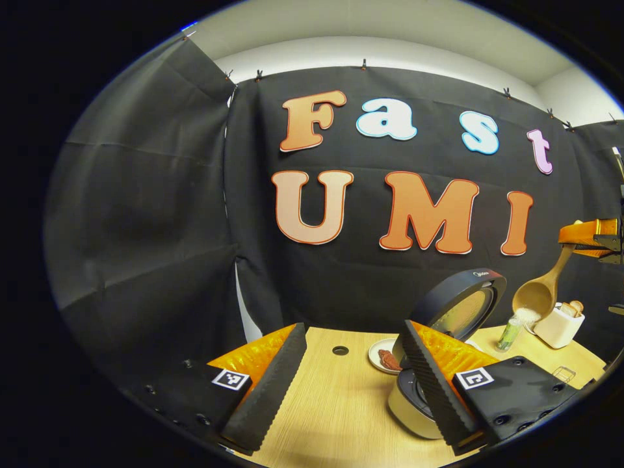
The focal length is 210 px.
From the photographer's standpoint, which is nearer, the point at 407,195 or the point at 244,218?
the point at 407,195

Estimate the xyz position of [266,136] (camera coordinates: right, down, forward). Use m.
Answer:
(-0.215, -0.473, 0.800)

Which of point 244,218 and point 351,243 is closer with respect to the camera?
point 351,243

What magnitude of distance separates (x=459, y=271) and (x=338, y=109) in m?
0.884

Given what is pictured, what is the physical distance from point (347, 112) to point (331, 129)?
0.109m

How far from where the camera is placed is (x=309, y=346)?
2.152ft

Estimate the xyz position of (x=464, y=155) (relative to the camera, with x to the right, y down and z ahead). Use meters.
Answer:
(0.564, -0.357, 0.581)

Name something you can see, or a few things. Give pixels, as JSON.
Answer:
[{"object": "bench", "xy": [337, 416]}, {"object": "rice cooker", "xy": [413, 402]}, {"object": "wooden spoon", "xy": [539, 292]}]

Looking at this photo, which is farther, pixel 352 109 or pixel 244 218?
pixel 244 218

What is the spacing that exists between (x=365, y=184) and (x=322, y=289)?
51.0cm

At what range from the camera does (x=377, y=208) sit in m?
0.700

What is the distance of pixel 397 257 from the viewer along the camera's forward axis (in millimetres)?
706

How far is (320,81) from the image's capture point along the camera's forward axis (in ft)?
2.307

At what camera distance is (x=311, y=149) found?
2.460ft

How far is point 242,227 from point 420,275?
2.559 ft

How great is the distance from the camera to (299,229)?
82.2 centimetres

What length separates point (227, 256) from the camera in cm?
84.8

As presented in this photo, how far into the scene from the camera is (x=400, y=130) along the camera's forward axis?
646 millimetres
